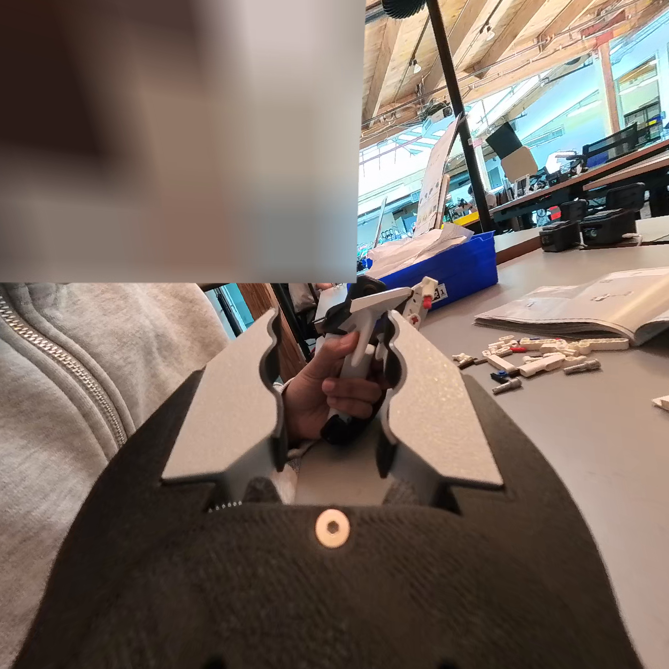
whats closer to the camera the blue bin located at x=452, y=268 or the open instruction booklet located at x=579, y=307 Answer: open instruction booklet
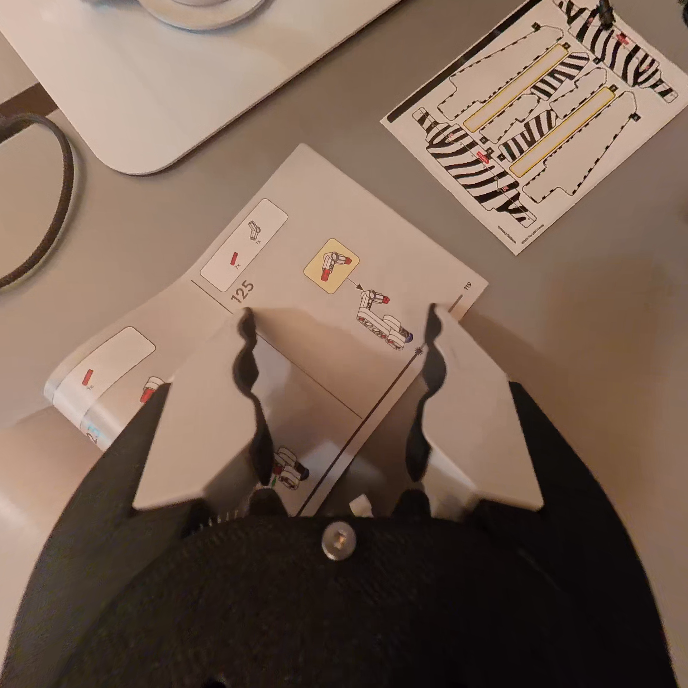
whats closer to the camera the surface at x=650, y=577 or the surface at x=536, y=116 Answer: surface at x=650, y=577
